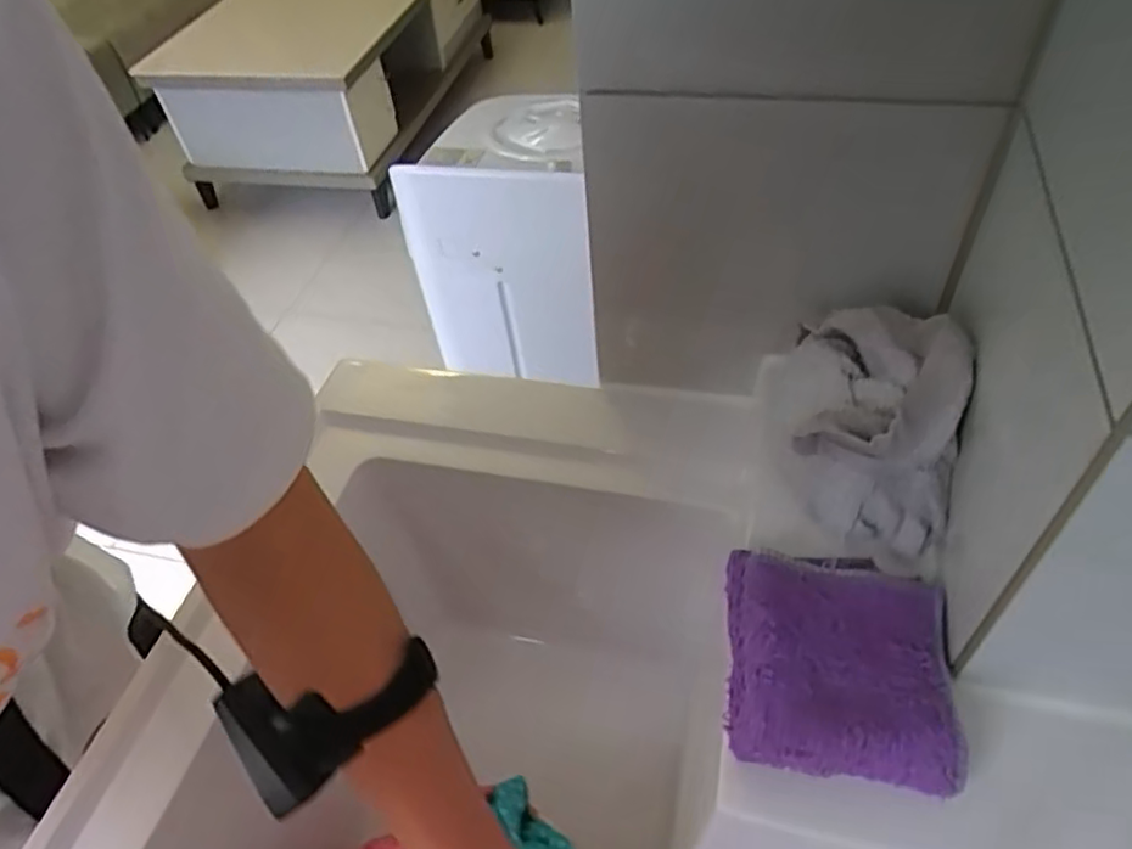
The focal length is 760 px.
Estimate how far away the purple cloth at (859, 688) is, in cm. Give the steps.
Edge pixels: (732, 551), (954, 794)
Real size ≈ 15.4 cm
Apparent size = √((954 − 732)² + (794 − 551)²) = 329 px
Distance from the camera = focal length × real size ÷ apparent size = 760 × 15.4 ÷ 329 = 35.6 cm
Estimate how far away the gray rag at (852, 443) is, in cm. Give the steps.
Edge pixels: (888, 306), (888, 573)
Real size ≈ 14.4 cm
Apparent size = 573 − 306 = 267 px
Distance from the camera = focal length × real size ÷ apparent size = 760 × 14.4 ÷ 267 = 41.0 cm
